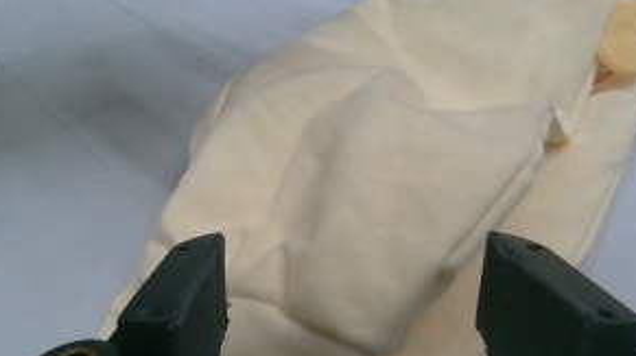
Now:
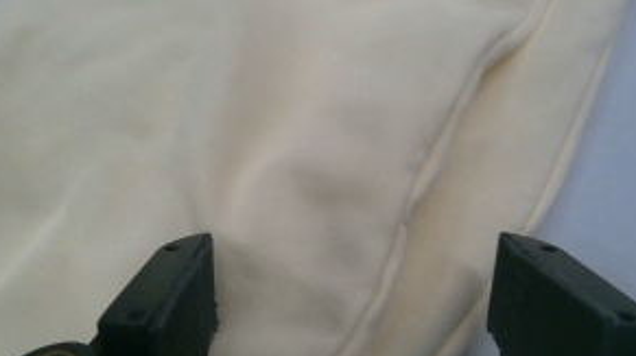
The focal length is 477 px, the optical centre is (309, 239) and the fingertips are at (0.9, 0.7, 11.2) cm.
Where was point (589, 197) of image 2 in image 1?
[609, 259]
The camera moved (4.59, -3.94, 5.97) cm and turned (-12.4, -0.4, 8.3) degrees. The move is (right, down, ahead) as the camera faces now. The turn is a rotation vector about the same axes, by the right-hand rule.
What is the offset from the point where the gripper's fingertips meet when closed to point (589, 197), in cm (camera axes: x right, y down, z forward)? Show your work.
Same point in image 1: (609, 259)
Lens distortion: small
Without the rotation = (609, 259) rotated by (12.4, 0.4, -8.3) degrees = (613, 110)
Shift in y = 110 - 197 = -87 px
Pixels from centre = 110 - 239 = -129 px
Depth = (focal length * move down - pixels from centre * move ahead) / shift = (477 * (-3.94) - (-129) * 5.97) / (-87) = (-1879.38 - (-770.13)) / (-87) = -1109.25 / (-87) = 12.8 cm
Right of the camera = (x - centre x) * depth / focal length = (589 - 309) * 12.8 / 477 = 7.5 cm
Down from the camera = (y - centre y) * depth / focal length = (197 - 239) * 12.8 / 477 = -1.1 cm
Offset = (right, down, depth) - fingertips = (7.5, -1.1, 12.8) - (0.9, 0.7, 11.2) = (6.6, -1.8, 1.6) cm
Would the fingertips close on that exact spot? no
